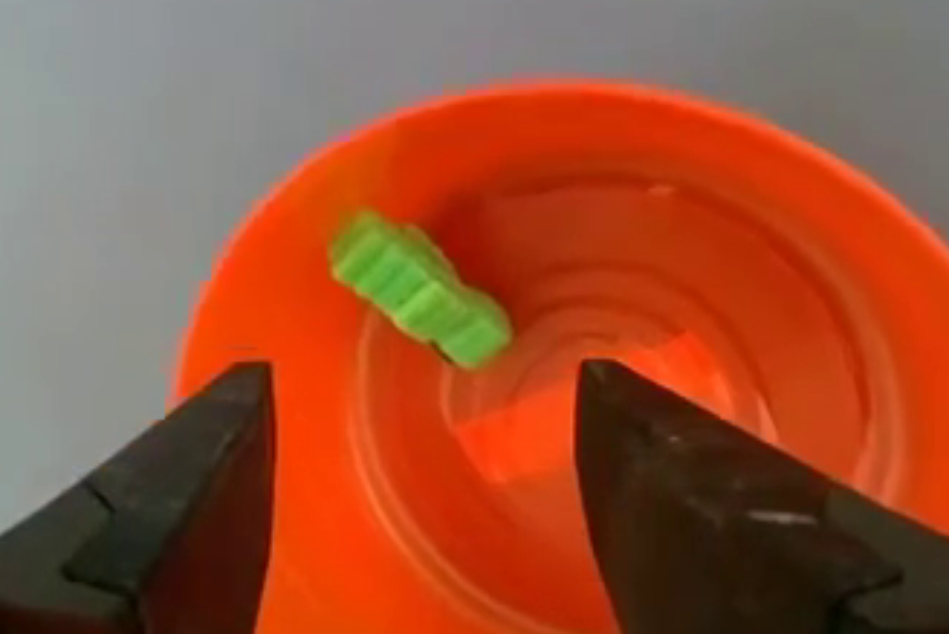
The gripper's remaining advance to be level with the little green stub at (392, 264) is 3.9 centimetres.
